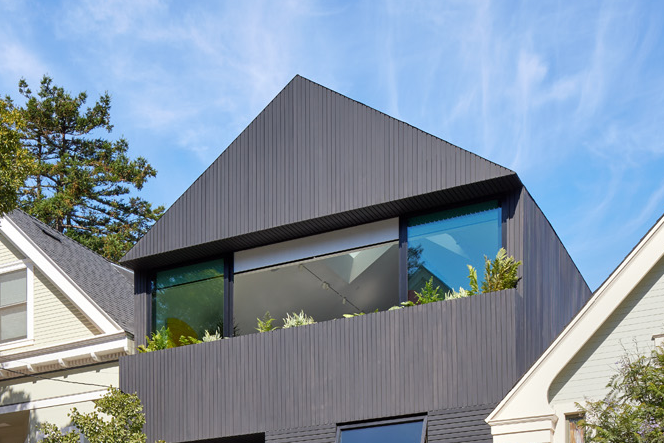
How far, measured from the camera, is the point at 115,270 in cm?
2943

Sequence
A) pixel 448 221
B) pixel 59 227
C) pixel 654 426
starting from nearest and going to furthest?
pixel 654 426 → pixel 448 221 → pixel 59 227

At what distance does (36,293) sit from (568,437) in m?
12.0

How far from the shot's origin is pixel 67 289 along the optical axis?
82.3ft

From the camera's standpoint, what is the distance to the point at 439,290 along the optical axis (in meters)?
20.8

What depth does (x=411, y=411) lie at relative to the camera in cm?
1996

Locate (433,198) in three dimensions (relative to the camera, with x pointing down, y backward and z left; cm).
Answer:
(-35, -2086, -156)

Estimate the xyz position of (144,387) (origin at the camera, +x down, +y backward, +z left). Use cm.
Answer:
(288, -2270, 325)

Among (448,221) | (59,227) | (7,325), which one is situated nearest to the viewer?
(448,221)

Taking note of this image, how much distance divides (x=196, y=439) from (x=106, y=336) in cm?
311

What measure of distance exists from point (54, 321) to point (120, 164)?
2327cm

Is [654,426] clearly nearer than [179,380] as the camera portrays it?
Yes

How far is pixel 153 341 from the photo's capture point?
2316 cm

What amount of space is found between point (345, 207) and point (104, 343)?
5.67 meters

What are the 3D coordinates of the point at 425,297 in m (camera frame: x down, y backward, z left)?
(1.19, -20.83, -1.45)

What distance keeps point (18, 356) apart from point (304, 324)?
6.93 m

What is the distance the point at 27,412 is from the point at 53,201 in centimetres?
2113

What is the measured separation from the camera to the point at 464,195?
818 inches

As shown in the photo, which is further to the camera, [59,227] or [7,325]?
[59,227]

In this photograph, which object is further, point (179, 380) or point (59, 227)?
point (59, 227)

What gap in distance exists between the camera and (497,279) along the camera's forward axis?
65.2 feet

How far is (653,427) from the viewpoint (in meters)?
13.6

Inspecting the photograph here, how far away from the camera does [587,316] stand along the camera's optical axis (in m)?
18.0
